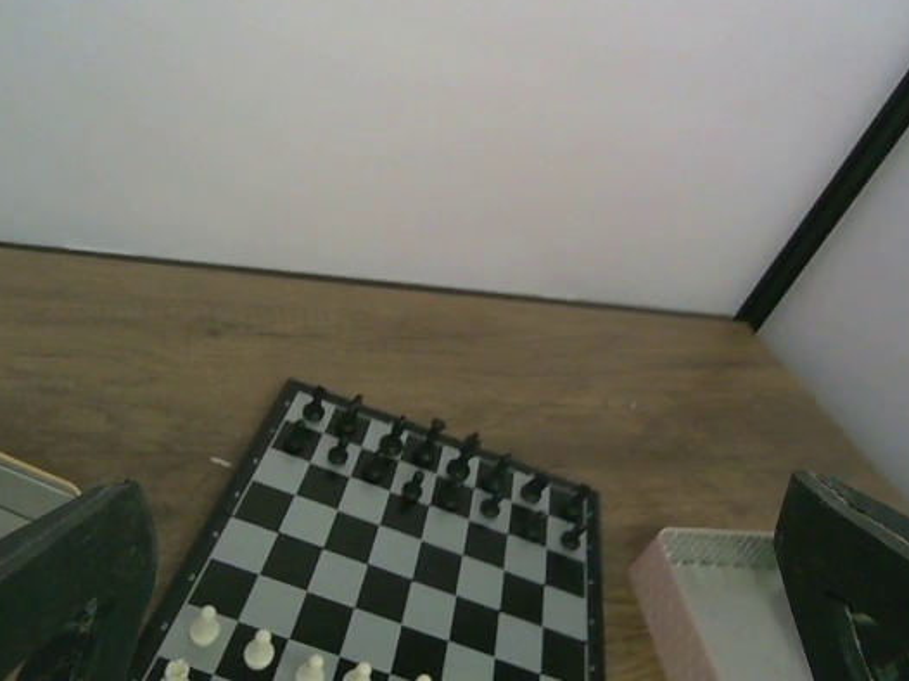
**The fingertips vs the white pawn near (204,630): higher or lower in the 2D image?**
Higher.

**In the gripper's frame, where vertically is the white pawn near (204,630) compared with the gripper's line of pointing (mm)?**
271 mm down.

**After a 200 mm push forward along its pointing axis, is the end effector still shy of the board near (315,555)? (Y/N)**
Y.

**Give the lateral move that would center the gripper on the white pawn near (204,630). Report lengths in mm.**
147 mm left.

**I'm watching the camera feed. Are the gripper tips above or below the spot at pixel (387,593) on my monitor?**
Above.

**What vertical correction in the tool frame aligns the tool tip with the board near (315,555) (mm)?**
284 mm down.

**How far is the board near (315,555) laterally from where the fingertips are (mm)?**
98 mm left.

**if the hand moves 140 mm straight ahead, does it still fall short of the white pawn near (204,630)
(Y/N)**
Y.

